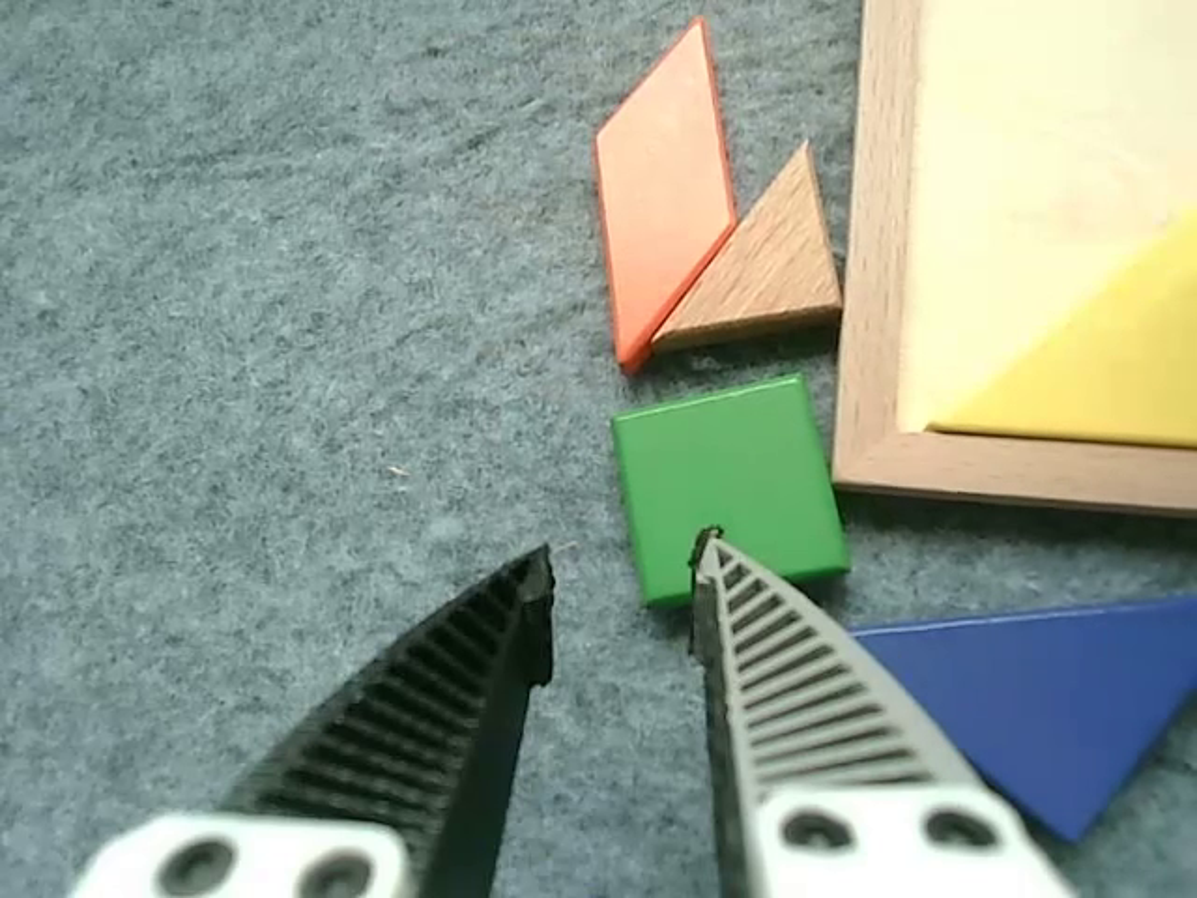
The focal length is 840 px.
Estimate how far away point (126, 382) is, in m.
0.191
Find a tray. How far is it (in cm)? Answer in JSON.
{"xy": [885, 246], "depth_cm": 14.9}
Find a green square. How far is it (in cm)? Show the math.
Position in the image: (726, 489)
Opposite edges: (626, 514), (829, 471)
Apparent size = sqrt((829 - 626)^2 + (514 - 471)^2) = 208 px
Actual size ≈ 3.5 cm
Depth = focal length * actual size / apparent size = 840 * 3.5 / 208 = 14.1 cm
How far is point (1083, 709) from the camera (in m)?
0.126
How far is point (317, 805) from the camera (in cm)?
7.9
